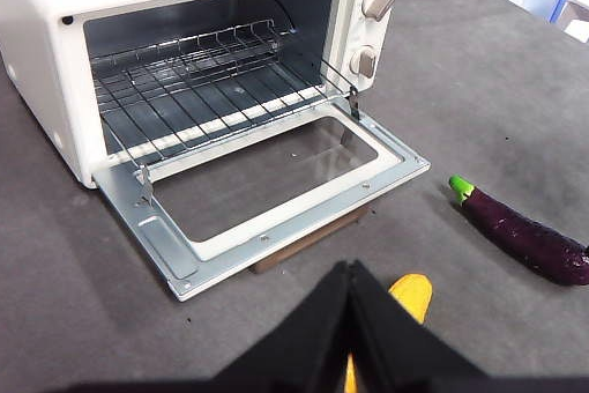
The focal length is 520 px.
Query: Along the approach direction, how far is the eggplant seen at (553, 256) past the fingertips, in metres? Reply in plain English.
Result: The remaining forward travel before the fingers are even with the eggplant seen at (553, 256) is 0.350 metres.
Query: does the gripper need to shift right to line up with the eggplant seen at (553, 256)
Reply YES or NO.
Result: YES.
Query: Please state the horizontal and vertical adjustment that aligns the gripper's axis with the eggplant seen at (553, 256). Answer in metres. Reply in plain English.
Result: To center the eggplant seen at (553, 256) on the tool axis, the gripper moves 0.200 metres right and 0.186 metres down.
